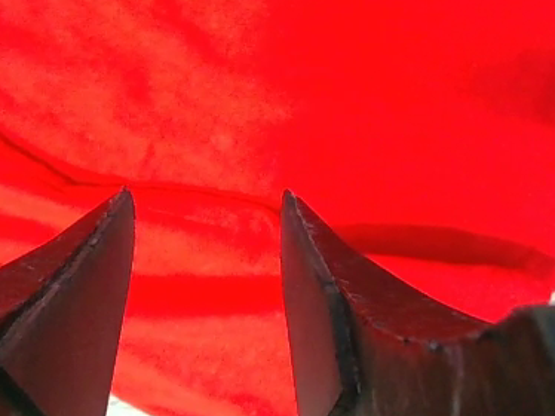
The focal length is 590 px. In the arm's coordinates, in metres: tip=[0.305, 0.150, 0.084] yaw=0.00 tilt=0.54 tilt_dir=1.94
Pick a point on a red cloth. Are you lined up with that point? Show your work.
Red cloth: at (396, 0)
Spot straight below the gripper: (255, 112)
Offset right in the image ~ 0.046 m
Offset up in the image ~ 0.043 m
Image right, in the arm's axes = (cos(yaw), sin(yaw)) = (cos(0.00), sin(0.00)) = (1.000, 0.000)
Image up, in the arm's axes = (-sin(yaw), cos(yaw)) = (0.000, 1.000)
Move = offset right * image right + offset up * image up = 0.046 * (1.000, 0.000) + 0.043 * (0.000, 1.000) = (0.046, 0.043) m
Target = tip + move = (0.305, 0.150) + (0.046, 0.043) = (0.351, 0.193) m
Length of the move = sqrt(0.046**2 + 0.043**2) = 0.063 m
Lined up (within 0.02 m)? 0.063 >= 0.02, so no
